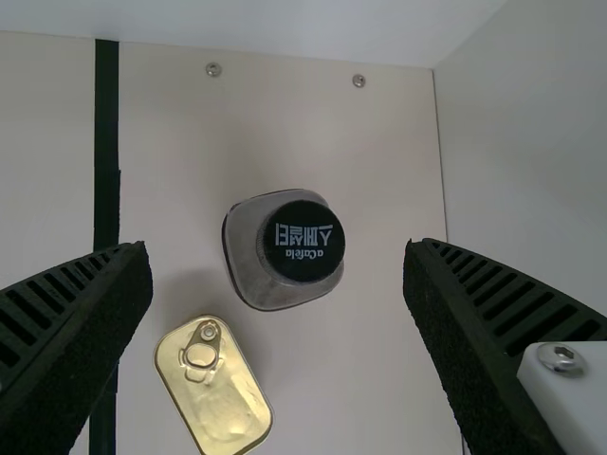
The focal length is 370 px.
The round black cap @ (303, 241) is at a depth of 7 in.
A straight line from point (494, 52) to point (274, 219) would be 10 in long.
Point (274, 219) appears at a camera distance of 7 in.
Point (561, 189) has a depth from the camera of 10 in.
